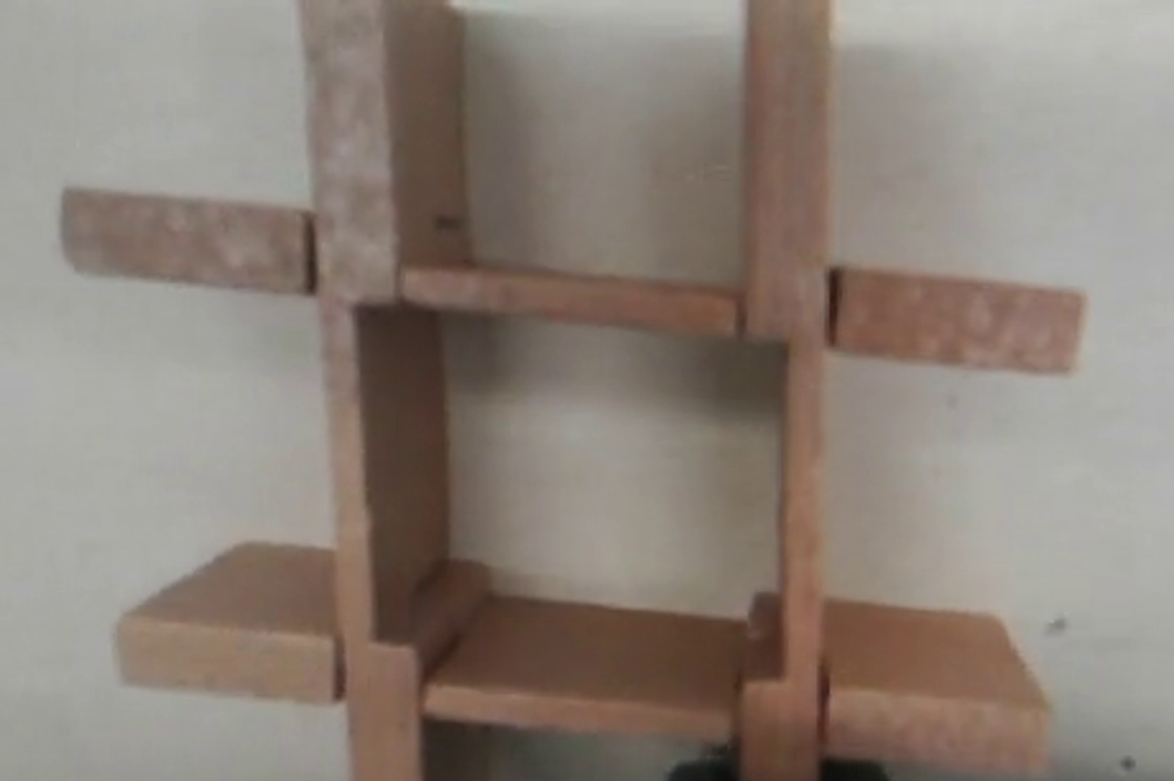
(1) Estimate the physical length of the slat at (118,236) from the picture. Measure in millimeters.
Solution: ~18 mm
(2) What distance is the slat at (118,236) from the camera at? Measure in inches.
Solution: ~3.7 in
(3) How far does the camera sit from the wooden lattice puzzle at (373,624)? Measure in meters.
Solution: ~0.100 m
